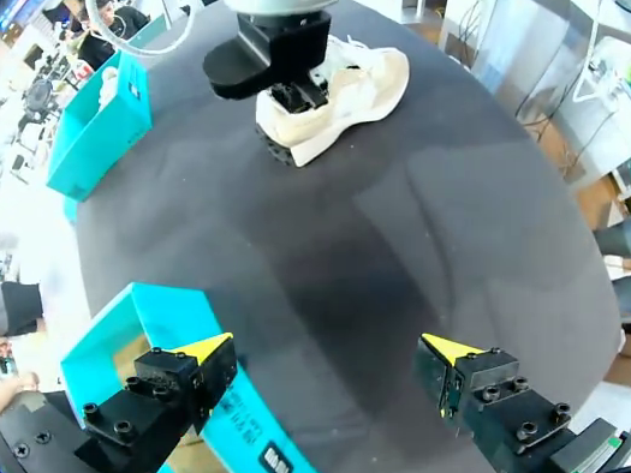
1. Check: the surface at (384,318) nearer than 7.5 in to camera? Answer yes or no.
No.
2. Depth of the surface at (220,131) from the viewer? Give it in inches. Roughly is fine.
16 in.
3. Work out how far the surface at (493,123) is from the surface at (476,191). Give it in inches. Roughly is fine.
6 in.
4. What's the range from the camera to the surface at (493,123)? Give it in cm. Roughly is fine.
35 cm.
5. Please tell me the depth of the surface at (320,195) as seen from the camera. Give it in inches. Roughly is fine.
14 in.
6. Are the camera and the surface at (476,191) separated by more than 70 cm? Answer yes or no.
No.
